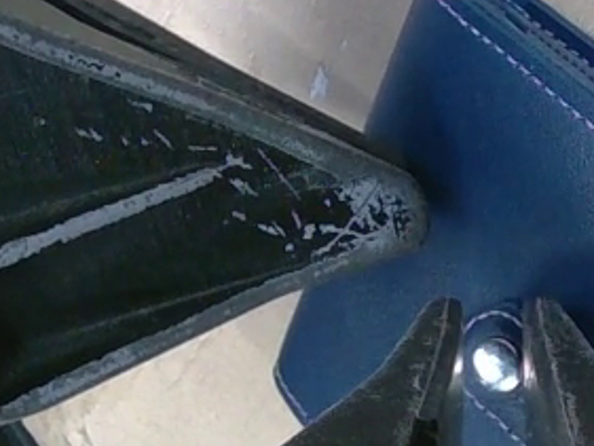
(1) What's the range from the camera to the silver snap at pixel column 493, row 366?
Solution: 15.5 cm
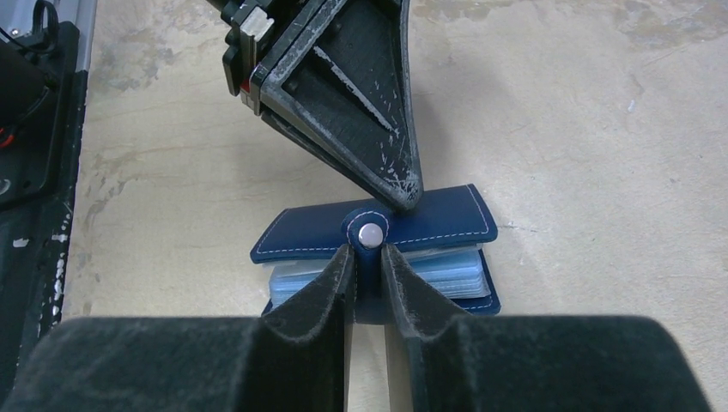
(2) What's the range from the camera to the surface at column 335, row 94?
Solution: 14.8 cm
